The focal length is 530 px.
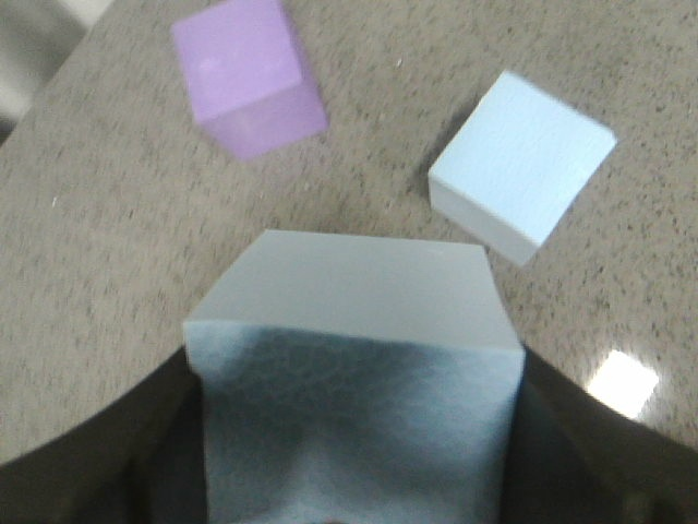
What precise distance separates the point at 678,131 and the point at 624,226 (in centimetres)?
6.0

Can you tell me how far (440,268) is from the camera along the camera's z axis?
0.118 metres

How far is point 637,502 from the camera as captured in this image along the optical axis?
0.197ft

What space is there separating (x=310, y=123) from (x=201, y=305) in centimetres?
23.2

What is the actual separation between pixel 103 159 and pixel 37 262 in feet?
0.253

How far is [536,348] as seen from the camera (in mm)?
280

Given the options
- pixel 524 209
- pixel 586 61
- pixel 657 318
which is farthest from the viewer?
pixel 586 61

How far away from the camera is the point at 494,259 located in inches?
11.57

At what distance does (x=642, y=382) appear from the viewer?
0.877 ft

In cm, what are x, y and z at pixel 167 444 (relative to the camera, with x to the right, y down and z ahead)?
(-2.7, 3.1, 8.0)

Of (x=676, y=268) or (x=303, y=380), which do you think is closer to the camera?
(x=303, y=380)

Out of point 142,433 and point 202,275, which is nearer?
point 142,433

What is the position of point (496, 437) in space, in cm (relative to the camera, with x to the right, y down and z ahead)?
(2.5, 3.4, 9.2)

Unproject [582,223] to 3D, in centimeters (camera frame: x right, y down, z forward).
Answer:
(12.5, -0.8, 28.8)

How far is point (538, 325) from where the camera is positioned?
0.282m

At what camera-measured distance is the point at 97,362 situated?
0.323 m

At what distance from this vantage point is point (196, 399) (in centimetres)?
9.2

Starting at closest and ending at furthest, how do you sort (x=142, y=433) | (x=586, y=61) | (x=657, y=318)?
(x=142, y=433) < (x=657, y=318) < (x=586, y=61)

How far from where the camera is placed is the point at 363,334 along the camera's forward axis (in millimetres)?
88

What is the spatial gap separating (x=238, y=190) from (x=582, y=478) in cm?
28.5

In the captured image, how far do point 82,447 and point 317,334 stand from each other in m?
0.037

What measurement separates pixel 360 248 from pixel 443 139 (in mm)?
201
